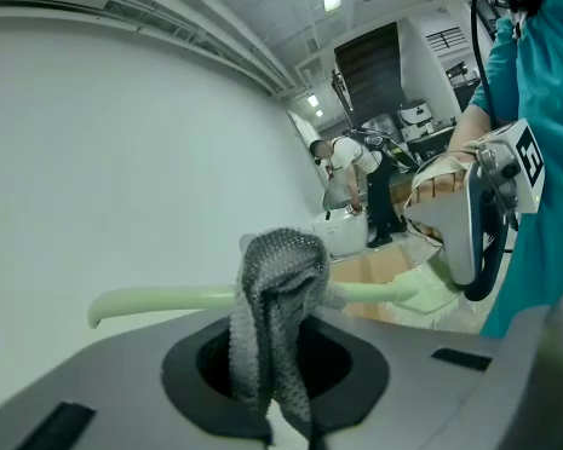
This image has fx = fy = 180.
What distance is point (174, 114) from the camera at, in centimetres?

Depth: 83.0 centimetres.

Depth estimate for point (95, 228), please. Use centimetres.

Maybe 40.9 centimetres.

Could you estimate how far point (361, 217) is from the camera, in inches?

I'd say 77.2 inches.

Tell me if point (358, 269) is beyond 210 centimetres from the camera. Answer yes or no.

no

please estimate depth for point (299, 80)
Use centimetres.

The depth is 273.8 centimetres.

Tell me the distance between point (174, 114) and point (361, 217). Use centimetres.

Around 195.1 centimetres.

